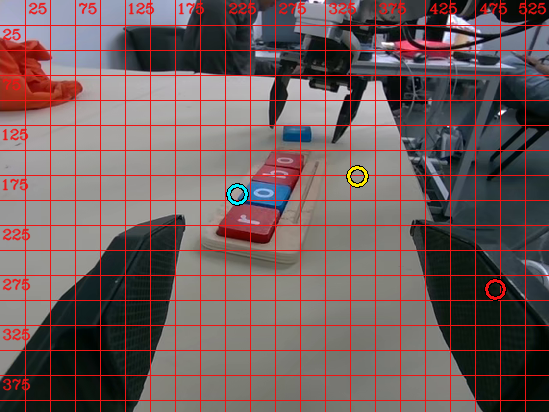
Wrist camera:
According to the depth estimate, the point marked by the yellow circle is 28.3 cm from the camera.
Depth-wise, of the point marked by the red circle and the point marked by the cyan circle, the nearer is the point marked by the red circle.
